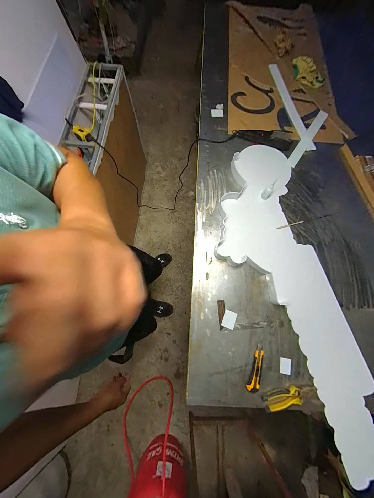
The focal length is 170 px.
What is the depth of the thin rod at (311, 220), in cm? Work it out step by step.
Edges: (276, 229), (338, 212)
True size across the line of sight ≈ 30.3 cm
Apparent size = √((338 − 276)² + (229 − 212)²) = 64 px
Depth = focal length × true size ÷ apparent size = 170 × 30.3 ÷ 64 = 80.5 cm
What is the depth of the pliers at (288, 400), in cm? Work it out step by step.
Edges: (263, 401), (317, 393)
True size across the line of sight ≈ 18.7 cm
Apparent size = √((317 − 263)² + (401 − 393)²) = 55 px
Depth = focal length × true size ÷ apparent size = 170 × 18.7 ÷ 55 = 57.8 cm
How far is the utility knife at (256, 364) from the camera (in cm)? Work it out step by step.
Edges: (262, 347), (249, 392)
True size across the line of sight ≈ 17.1 cm
Apparent size = √((262 − 249)² + (392 − 347)²) = 47 px
Depth = focal length × true size ÷ apparent size = 170 × 17.1 ÷ 47 = 61.9 cm
